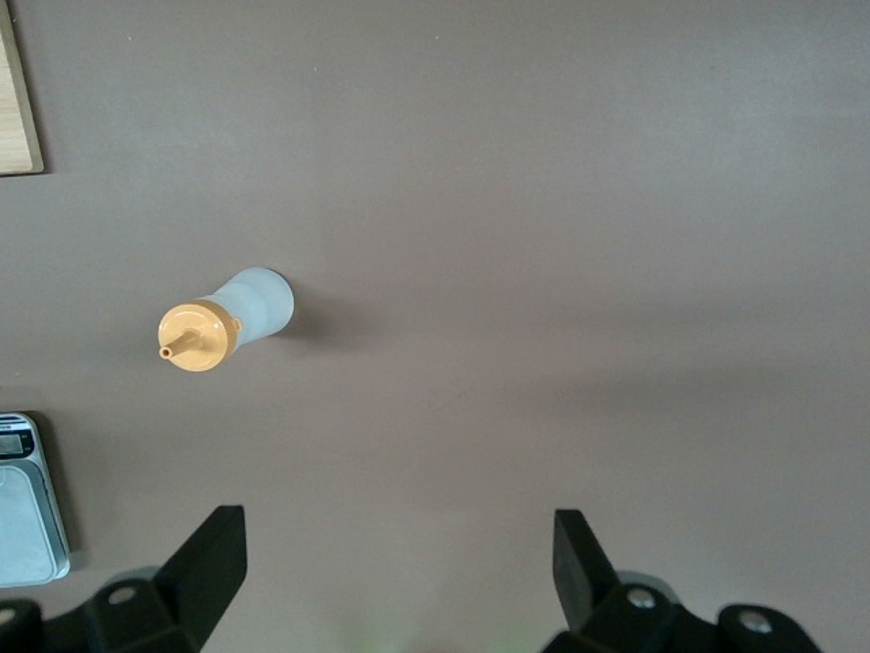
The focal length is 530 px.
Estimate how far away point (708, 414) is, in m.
0.57
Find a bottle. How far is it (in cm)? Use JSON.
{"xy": [249, 309], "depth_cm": 43.5}
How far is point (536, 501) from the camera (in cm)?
59.5
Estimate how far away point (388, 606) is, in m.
0.63
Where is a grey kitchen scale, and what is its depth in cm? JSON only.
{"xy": [34, 550], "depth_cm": 57.6}
